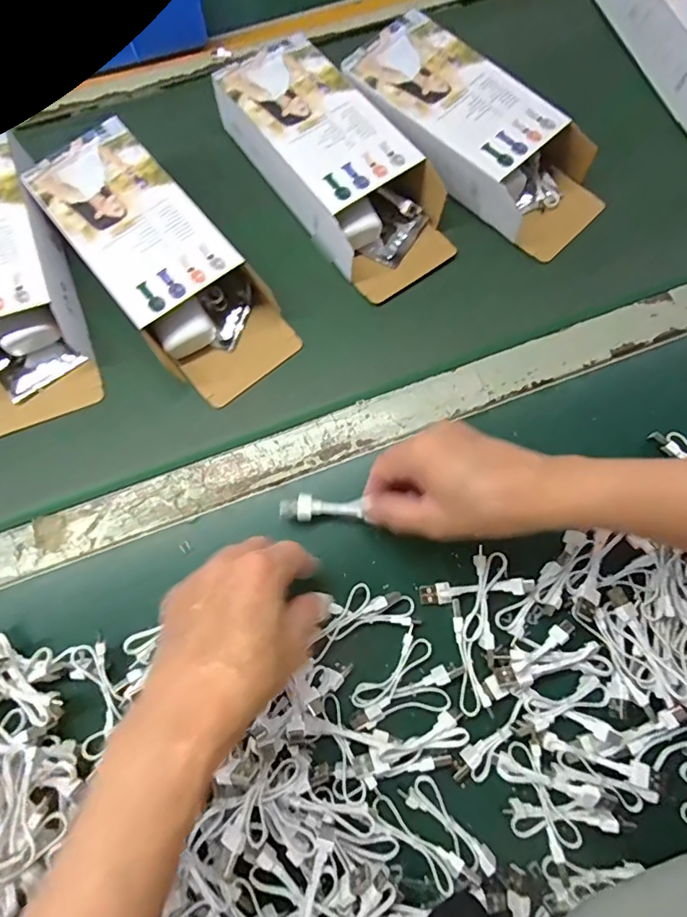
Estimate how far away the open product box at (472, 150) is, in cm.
45.7
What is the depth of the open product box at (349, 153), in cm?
44.9
